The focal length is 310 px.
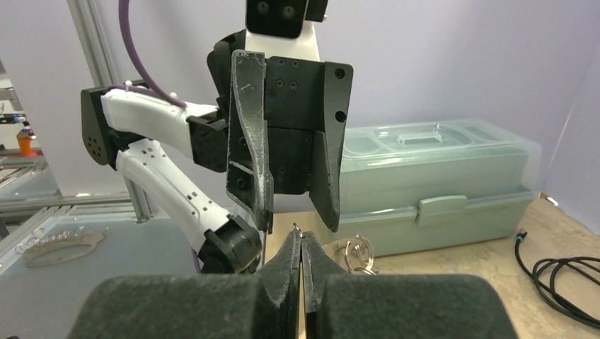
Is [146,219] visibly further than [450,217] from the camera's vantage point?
Yes

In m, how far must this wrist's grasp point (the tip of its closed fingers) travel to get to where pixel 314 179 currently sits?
0.068

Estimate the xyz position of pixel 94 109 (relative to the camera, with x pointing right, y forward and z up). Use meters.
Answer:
(-0.294, 0.424, 0.090)

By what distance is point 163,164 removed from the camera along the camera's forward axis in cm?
47.7

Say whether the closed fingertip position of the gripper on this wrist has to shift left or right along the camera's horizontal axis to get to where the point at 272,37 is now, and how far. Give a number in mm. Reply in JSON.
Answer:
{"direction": "left", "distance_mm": 22}

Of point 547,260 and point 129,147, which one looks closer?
point 129,147

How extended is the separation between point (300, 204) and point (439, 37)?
48.6 cm

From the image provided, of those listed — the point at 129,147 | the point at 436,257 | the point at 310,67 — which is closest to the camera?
the point at 310,67

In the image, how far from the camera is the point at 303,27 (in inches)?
8.73

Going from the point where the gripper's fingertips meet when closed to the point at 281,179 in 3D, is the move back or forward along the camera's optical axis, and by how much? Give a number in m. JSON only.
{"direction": "forward", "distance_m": 0.083}

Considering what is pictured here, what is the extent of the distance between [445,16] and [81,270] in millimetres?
884

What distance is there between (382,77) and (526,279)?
1.563 feet

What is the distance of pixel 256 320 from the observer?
3.7cm

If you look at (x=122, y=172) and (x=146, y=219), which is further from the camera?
(x=146, y=219)

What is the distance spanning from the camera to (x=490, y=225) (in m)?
0.608

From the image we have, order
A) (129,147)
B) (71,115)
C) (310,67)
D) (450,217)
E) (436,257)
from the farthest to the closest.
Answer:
1. (71,115)
2. (436,257)
3. (450,217)
4. (129,147)
5. (310,67)

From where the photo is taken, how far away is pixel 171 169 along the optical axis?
1.577ft

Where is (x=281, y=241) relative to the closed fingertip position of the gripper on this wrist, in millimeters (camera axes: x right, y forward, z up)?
(-51, 519, -121)

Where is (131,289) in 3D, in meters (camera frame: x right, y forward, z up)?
(-0.019, 0.034, -0.013)

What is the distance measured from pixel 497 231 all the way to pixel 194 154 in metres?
0.600

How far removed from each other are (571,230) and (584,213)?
91mm

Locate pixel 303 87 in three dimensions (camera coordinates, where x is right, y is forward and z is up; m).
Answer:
(-0.002, 0.220, 0.062)

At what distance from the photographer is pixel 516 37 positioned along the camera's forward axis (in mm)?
649

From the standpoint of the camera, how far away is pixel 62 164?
83.0cm

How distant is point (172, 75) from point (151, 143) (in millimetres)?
216

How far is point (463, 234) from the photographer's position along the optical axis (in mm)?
606

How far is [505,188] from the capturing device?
0.580 m
